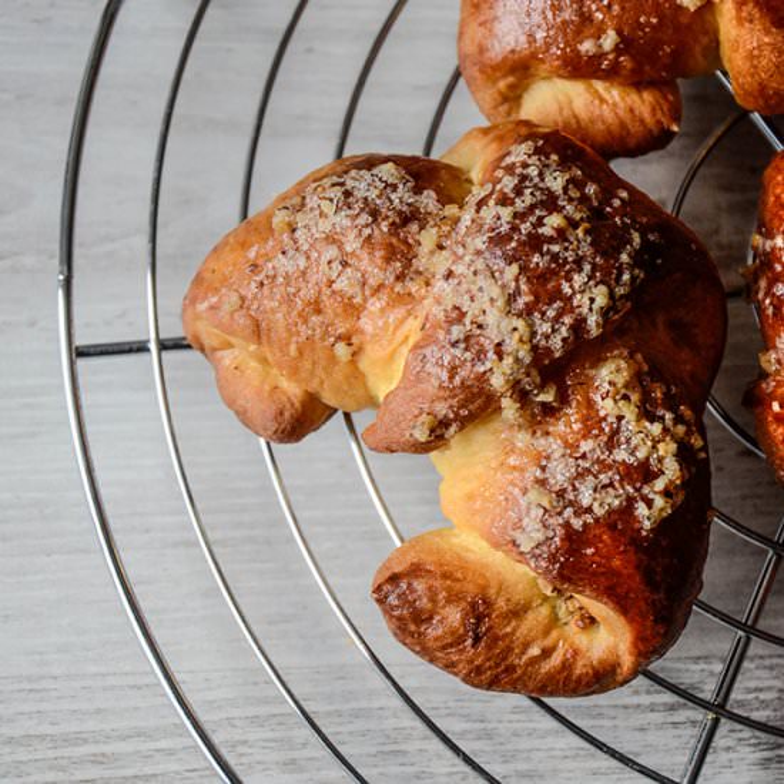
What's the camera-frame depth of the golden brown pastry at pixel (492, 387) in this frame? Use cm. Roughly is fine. 30 cm
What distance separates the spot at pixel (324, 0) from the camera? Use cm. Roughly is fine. 39 cm
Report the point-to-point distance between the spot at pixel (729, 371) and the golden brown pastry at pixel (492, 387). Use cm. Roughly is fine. 10 cm
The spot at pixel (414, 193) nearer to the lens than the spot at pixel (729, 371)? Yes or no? yes
